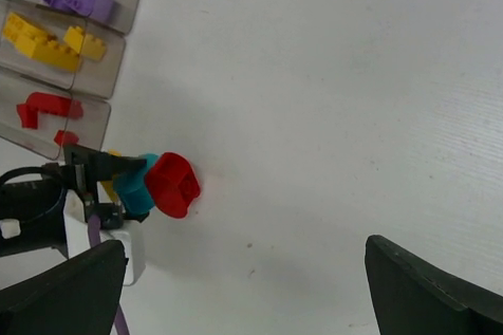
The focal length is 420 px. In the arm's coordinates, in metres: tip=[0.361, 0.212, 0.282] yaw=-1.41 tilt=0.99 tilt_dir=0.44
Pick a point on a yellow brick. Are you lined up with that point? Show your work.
Yellow brick: at (89, 45)
Spot straight below the gripper: (363, 227)
Offset right in the picture ≈ -0.275 m
Offset up in the picture ≈ 0.197 m
Picture right, in the arm's axes = (cos(yaw), sin(yaw)) = (cos(-1.41), sin(-1.41)) = (0.160, -0.987)
Picture up, in the arm's axes = (-sin(yaw), cos(yaw)) = (0.987, 0.160)
Move = offset right * picture right + offset up * picture up = -0.275 * (0.160, -0.987) + 0.197 * (0.987, 0.160) = (0.150, 0.303) m
Goal = tip + move = (0.361, 0.212) + (0.150, 0.303) = (0.511, 0.515) m
Distance to move = sqrt(0.150^2 + 0.303^2) = 0.338 m
Lined up (within 0.02 m)? 0.338 >= 0.02, so no
